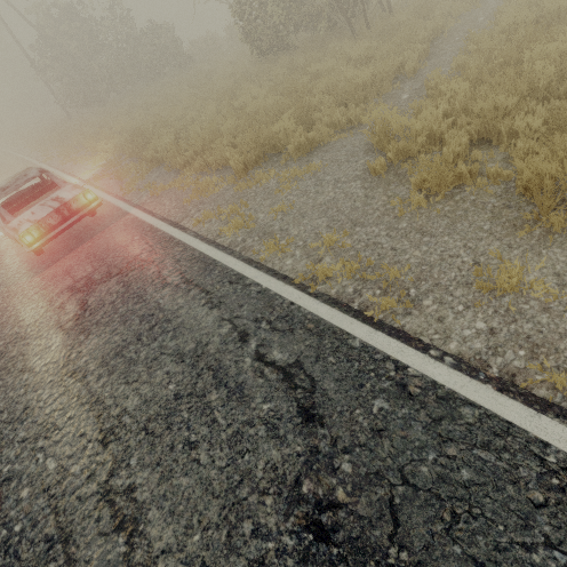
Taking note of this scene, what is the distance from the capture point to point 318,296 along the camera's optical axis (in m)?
4.18

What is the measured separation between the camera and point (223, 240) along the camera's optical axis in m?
6.18

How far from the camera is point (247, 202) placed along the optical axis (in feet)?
22.8

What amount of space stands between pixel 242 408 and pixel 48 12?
33.7 meters

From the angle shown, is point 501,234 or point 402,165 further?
point 402,165

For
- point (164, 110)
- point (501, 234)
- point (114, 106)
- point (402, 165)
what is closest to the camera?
point (501, 234)

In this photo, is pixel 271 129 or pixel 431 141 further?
pixel 271 129

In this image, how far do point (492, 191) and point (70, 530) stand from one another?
5464 mm

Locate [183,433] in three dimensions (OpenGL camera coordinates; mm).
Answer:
(-889, -1351, -3466)

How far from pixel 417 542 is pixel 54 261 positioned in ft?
27.1

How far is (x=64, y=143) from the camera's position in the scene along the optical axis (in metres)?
22.6

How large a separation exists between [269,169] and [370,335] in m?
5.01

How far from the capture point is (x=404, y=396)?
9.48 feet

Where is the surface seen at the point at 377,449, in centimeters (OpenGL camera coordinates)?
(69, -120, -267)

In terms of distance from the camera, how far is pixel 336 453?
277 cm

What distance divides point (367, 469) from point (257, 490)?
2.75 ft

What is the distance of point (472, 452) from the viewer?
242 centimetres

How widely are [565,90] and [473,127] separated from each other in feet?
4.72

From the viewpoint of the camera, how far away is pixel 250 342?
3.99 m

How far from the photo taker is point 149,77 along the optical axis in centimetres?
2780

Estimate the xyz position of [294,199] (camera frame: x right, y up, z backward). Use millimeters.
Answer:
(206, 1477, -6318)

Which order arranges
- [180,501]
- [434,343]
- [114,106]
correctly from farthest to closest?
[114,106]
[434,343]
[180,501]

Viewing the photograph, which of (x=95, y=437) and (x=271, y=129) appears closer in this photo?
(x=95, y=437)
